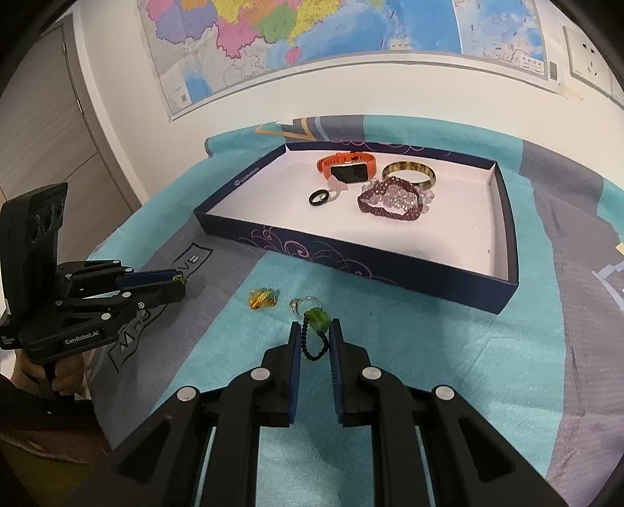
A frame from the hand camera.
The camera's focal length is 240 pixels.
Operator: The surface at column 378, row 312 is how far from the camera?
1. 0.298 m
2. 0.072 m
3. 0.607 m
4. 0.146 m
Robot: 4.
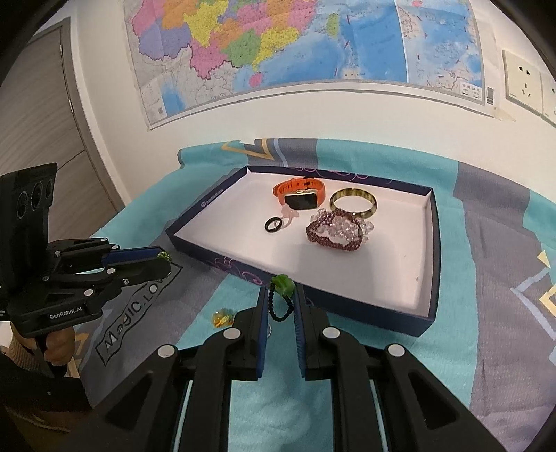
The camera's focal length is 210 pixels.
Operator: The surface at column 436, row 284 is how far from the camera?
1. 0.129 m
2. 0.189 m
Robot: 1.
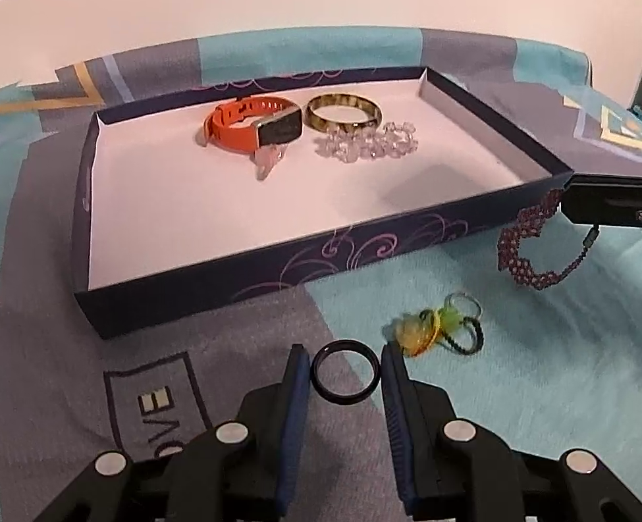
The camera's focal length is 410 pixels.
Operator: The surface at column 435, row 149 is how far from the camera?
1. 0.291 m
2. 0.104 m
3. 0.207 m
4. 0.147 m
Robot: 1.
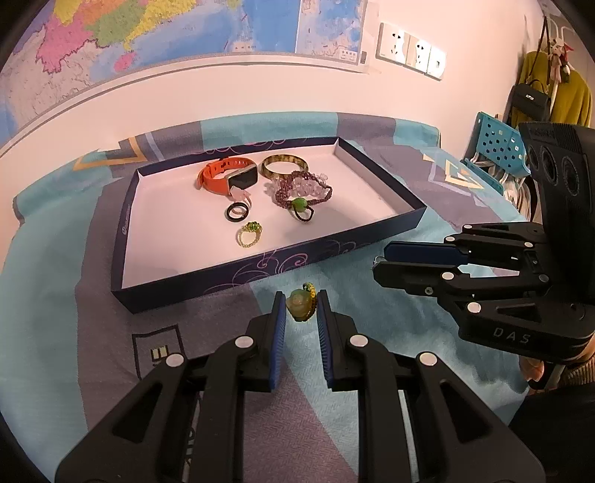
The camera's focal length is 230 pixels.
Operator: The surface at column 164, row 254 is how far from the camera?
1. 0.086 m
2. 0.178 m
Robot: 2.
